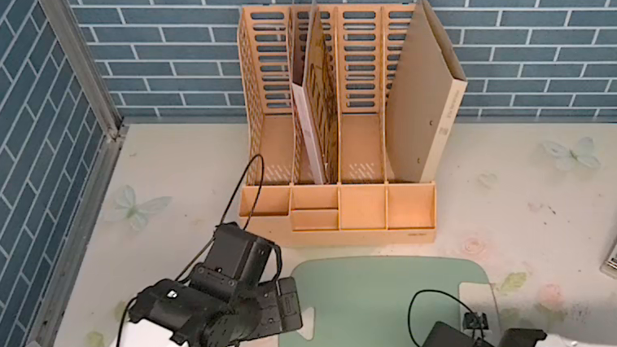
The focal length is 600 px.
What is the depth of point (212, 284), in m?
0.62
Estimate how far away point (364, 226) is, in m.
1.02
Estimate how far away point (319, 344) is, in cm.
93.8
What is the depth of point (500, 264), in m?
1.02
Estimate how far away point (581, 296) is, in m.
0.99
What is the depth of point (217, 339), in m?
0.58
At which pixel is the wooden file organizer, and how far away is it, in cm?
(315, 112), 92.4 cm
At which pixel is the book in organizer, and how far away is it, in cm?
(313, 100), 91.1 cm
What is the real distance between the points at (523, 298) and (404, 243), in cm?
21.6
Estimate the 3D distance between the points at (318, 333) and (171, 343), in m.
0.43
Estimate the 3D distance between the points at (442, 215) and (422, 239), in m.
0.08
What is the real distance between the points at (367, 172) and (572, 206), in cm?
38.9
